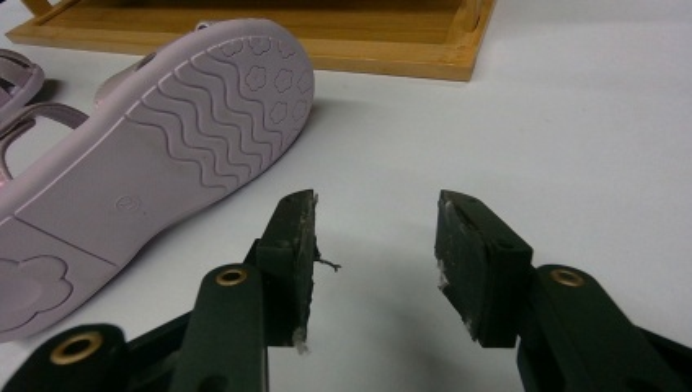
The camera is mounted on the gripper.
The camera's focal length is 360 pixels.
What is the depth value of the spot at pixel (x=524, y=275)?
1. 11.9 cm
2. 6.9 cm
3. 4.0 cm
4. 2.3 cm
2
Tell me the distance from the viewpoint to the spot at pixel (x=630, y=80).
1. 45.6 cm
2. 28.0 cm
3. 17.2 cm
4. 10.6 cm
3
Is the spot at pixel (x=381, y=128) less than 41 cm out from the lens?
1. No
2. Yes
2
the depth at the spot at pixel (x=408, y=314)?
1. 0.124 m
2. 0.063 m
1
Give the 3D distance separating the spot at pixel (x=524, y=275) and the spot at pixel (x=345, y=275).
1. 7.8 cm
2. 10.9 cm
1
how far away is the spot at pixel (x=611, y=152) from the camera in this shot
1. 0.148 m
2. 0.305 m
1
